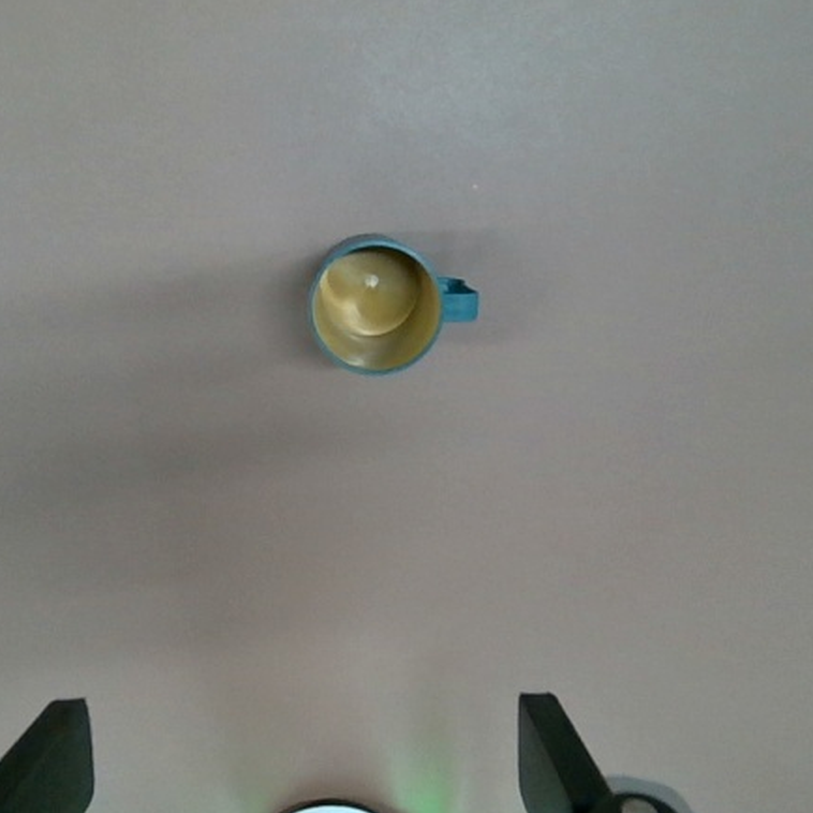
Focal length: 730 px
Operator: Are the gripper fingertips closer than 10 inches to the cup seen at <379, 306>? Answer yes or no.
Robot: No
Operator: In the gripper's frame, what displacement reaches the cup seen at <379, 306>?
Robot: Right by 1.3 inches, up by 4.6 inches, forward by 14.6 inches
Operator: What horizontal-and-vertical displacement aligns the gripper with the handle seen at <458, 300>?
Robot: Right by 3.1 inches, up by 4.6 inches
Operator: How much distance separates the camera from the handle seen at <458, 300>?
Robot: 17.9 inches
